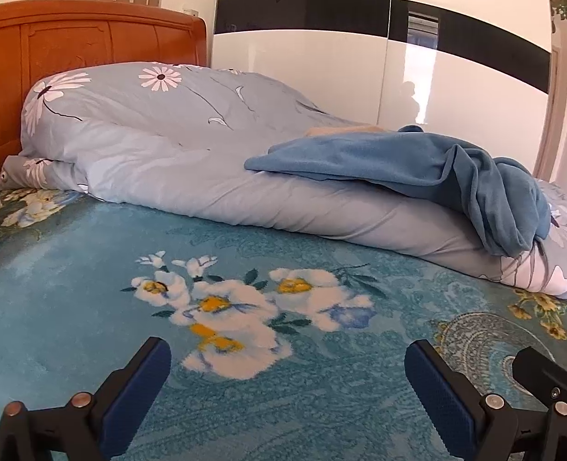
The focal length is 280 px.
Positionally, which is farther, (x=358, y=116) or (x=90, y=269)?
(x=358, y=116)

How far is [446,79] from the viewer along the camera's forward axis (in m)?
1.22

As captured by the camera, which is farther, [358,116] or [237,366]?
[358,116]

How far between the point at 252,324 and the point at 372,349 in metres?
0.10

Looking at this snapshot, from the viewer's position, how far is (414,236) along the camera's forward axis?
0.30 meters

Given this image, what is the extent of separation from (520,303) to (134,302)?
410 millimetres

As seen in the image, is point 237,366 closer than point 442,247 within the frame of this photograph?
Yes

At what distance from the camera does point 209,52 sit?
5.170 ft

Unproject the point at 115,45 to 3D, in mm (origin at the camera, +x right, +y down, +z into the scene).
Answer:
(-641, -732, 776)

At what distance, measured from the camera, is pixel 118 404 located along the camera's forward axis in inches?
2.31

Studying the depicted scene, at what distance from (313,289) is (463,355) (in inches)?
5.85

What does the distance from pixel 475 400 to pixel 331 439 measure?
0.346 feet

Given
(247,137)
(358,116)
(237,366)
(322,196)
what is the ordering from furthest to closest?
(358,116)
(247,137)
(322,196)
(237,366)

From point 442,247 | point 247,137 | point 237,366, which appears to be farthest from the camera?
point 247,137

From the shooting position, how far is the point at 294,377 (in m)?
0.17

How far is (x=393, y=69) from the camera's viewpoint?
1301 mm

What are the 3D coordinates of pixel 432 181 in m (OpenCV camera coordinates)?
(0.177, -0.062, 0.301)

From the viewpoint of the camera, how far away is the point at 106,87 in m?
0.57

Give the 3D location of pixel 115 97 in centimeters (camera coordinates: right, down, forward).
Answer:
(-42.7, -35.2, 57.5)

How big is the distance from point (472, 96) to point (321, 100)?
0.89m

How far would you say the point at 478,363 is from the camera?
0.17 meters

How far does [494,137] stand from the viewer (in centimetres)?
123.9

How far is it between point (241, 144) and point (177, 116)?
0.25 metres
